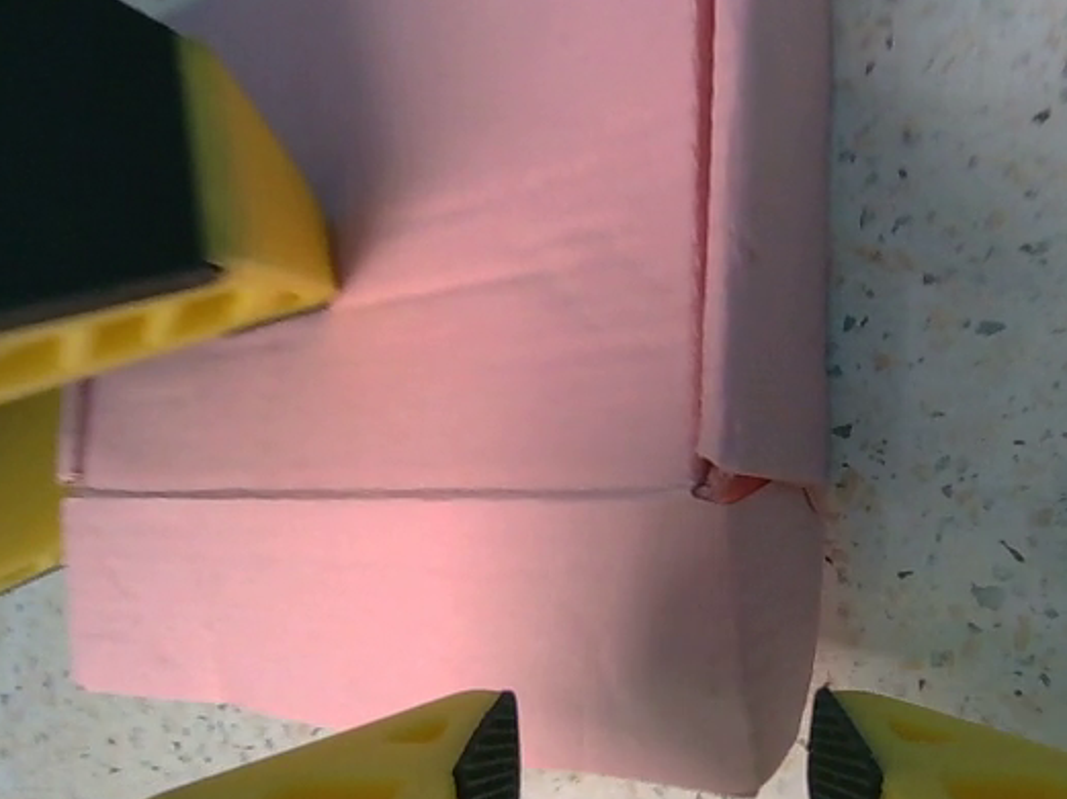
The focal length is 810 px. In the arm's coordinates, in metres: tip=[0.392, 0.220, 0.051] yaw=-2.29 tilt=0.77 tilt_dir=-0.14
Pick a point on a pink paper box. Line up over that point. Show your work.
Pink paper box: pixel (467, 404)
Spot straight below the gripper: (706, 714)
Offset right in the image ~ -0.032 m
Offset up in the image ~ 0.043 m
Image right, in the arm's axes = (cos(yaw), sin(yaw)) = (cos(-2.29), sin(-2.29)) = (-0.659, -0.752)
Image up, in the arm's axes = (-sin(yaw), cos(yaw)) = (0.752, -0.659)
Move = offset right * image right + offset up * image up = -0.032 * (-0.659, -0.752) + 0.043 * (0.752, -0.659) = (0.053, -0.004) m
Goal = tip + move = (0.392, 0.220) + (0.053, -0.004) = (0.445, 0.216) m
Distance to move = sqrt(0.053**2 + (-0.004)**2) = 0.053 m
Lined up before the move (within 0.02 m)? 0.053 >= 0.02, so no
